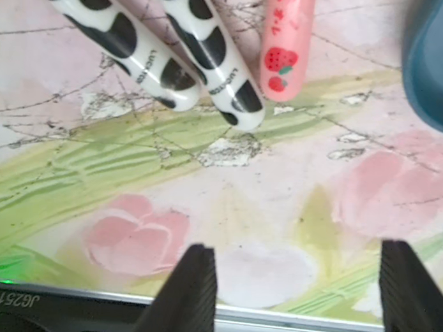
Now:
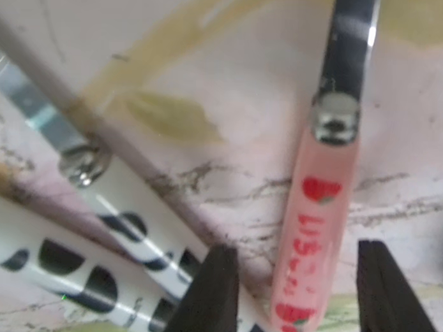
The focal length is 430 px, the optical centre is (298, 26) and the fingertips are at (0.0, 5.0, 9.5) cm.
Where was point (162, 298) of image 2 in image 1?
[170, 58]
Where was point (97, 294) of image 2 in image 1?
[118, 43]
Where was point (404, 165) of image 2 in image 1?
out of view
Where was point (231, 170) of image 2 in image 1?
out of view
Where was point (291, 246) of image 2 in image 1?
out of view
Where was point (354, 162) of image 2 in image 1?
out of view
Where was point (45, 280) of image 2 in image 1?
[79, 12]
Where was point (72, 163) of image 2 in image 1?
out of view
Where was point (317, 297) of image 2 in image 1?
[299, 36]
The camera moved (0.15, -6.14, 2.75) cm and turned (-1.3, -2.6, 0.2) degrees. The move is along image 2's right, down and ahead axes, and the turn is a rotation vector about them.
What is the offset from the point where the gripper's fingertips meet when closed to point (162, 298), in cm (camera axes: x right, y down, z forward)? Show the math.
Same point in image 1: (170, 58)
Lens distortion: small
Corrected for the turn = (170, 58) rotated by (1.3, 2.6, -0.2) degrees = (191, 48)
Disparity in y = 48 − 298 = -250 px
Pixels from centre = 48 − 26 = 22 px
Depth = (focal length × move down − pixels from centre × move ahead) / disparity = (430 × (-6.14) − 22 × 2.75) / (-250) = (-2640.2 − 60.5) / (-250) = -2700.7 / (-250) = 10.8 cm
Right of the camera ≈ -3.4 cm
Down from the camera ≈ 6.4 cm
From the fingertips = (right, down, depth) − fingertips = (-3.4, 6.4, 10.8) − (0.0, 5.0, 9.5) = (-3.4, 1.4, 1.3) cm
Would closing now pinch that exact spot? maybe
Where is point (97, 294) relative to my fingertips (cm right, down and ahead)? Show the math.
Same point in image 1: (118, 43)
Lens distortion: small
Corrected for the turn = (118, 43) rotated by (1.3, 2.6, -0.2) degrees = (141, 34)
Disparity in y = 34 − 294 = -260 px
Pixels from centre = 34 − 26 = 8 px
Depth = (focal length × move down − pixels from centre × move ahead) / disparity = (430 × (-6.14) − 8 × 2.75) / (-260) = (-2640.2 − 22) / (-260) = -2662.2 / (-260) = 10.2 cm
Right of the camera ≈ -4.8 cm
Down from the camera ≈ 6.0 cm
From the fingertips = (right, down, depth) − fingertips = (-4.8, 6.0, 10.2) − (0.0, 5.0, 9.5) = (-4.8, 1.0, 0.7) cm
Would closing now pinch that exact spot? maybe
